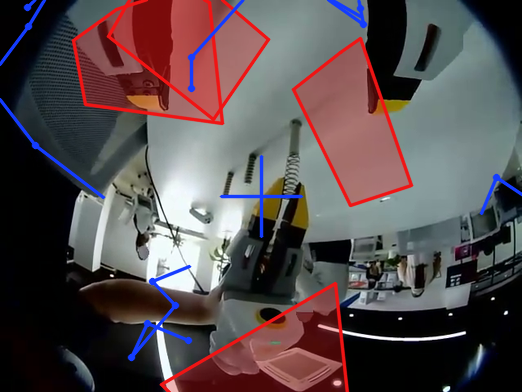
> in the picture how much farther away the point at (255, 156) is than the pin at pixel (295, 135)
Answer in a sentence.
The point at (255, 156) is 10.5 centimeters farther back.
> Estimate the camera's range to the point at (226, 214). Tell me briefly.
Close to 78.9 centimeters.
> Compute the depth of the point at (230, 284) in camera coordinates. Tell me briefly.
Somewhere near 15.4 centimeters.
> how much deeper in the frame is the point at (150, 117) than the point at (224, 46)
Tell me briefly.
Around 10.6 centimeters deeper.
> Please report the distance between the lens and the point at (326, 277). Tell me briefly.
Depth: 116.4 centimeters.
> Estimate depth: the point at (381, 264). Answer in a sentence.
I'd say 296.1 centimeters.
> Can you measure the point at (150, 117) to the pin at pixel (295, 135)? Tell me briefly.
Roughly 24.5 centimeters.
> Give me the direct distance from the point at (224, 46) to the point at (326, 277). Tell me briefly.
Somewhere around 143.5 centimeters.
